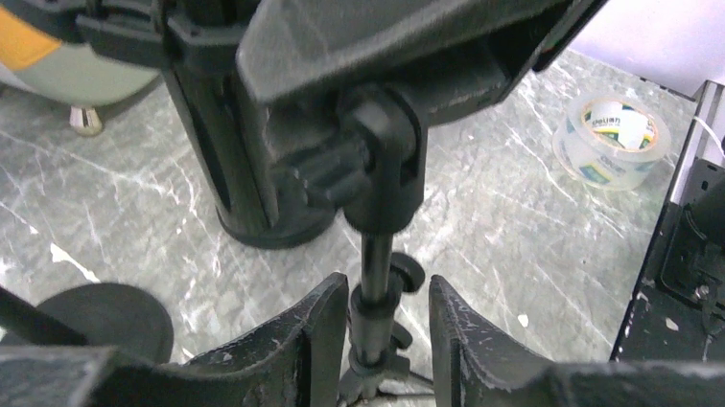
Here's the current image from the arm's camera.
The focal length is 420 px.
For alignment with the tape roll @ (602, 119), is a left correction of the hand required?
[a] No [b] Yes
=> [a] No
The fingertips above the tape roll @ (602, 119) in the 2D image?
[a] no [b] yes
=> [a] no
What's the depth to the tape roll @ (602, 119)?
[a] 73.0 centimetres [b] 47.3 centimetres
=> [b] 47.3 centimetres
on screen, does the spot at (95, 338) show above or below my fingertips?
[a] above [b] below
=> [b] below
